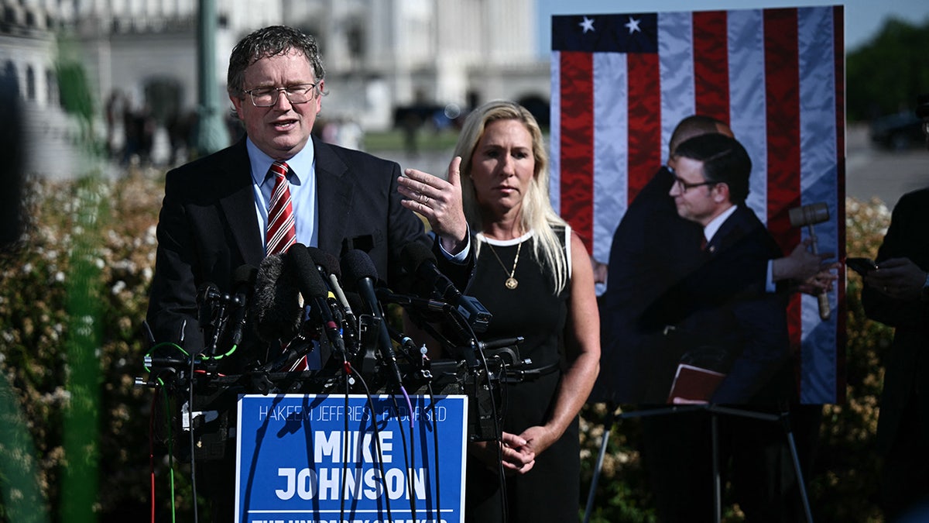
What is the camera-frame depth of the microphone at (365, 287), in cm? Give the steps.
Edges: (351, 249), (399, 391)
Real span across the view ≈ 33.9 cm
Span in the image = √((399 − 351)² + (391 − 249)²) = 150 px
Focal length ≈ 2090 px
Distance = focal length × real span / span in the image = 2090 × 33.9 / 150 = 472.3 cm
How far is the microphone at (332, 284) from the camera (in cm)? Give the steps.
Edges: (317, 248), (357, 334)
Real span across the view ≈ 21.6 cm
Span in the image = √((357 − 317)² + (334 − 248)²) = 95 px
Distance = focal length × real span / span in the image = 2090 × 21.6 / 95 = 475.2 cm
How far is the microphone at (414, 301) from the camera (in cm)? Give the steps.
Edges: (376, 292), (451, 309)
Real span across the view ≈ 18.0 cm
Span in the image = √((451 − 376)² + (309 − 292)²) = 77 px
Distance = focal length × real span / span in the image = 2090 × 18.0 / 77 = 488.6 cm
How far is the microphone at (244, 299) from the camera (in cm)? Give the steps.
Edges: (247, 264), (240, 344)
Real span across the view ≈ 18.9 cm
Span in the image = √((247 − 240)² + (344 − 264)²) = 80 px
Distance = focal length × real span / span in the image = 2090 × 18.9 / 80 = 493.8 cm
